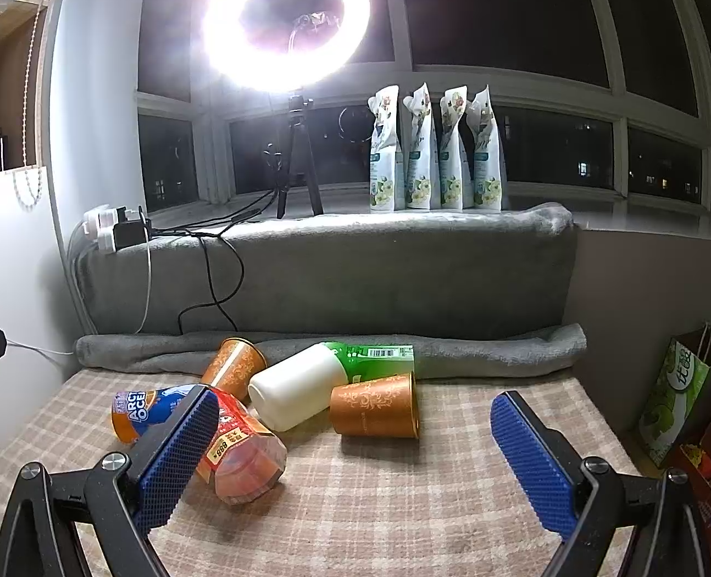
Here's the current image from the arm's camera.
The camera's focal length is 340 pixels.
**Which is nearer to us in this shot, the grey covered ledge at 350,279 or the checked cloth at 378,526?**
checked cloth

**Camera-to-spot at 539,307 range? (Unit: cm) Just the number.**
42.6

**Distance of the spot at 515,201 from the lens? (Unit: cm) Just the number.**
105.0

**Let me know whether the grey rolled blanket at 488,353 is farther from the camera than 70 centimeters. Reply YES or NO.**
NO

**How much distance lies between the checked cloth at 378,526 and the grey covered ledge at 350,279, point to point? (Unit: cm) Just the number.**
29.6

**Estimate depth: the red cup at 243,458. (Unit: cm) Just the number.**
24.4

**Could you estimate how far the brown patterned cup at 375,404 is from the camera? (Unit: cm) Just the number.**
31.0

**How far away from the viewer does the spot at 140,397 sit? (Unit: cm) Just the number.**
31.1

